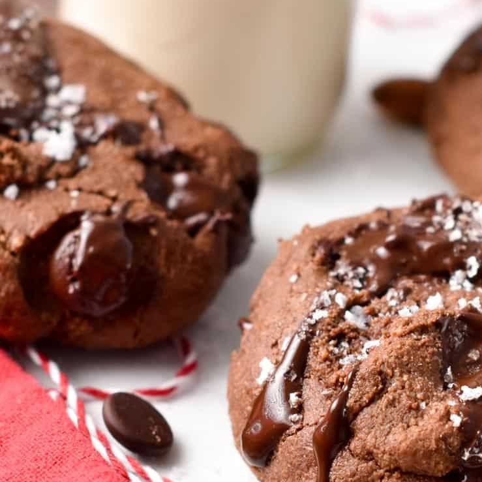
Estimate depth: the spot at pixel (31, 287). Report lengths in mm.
344 mm.

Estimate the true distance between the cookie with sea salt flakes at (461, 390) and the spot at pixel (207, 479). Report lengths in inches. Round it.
2 in.

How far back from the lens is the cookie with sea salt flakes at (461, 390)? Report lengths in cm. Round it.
32 cm.

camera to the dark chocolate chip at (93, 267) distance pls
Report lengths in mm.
342 mm.

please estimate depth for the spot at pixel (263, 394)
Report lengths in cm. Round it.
33 cm.

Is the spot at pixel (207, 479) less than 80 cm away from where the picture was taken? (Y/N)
Y.

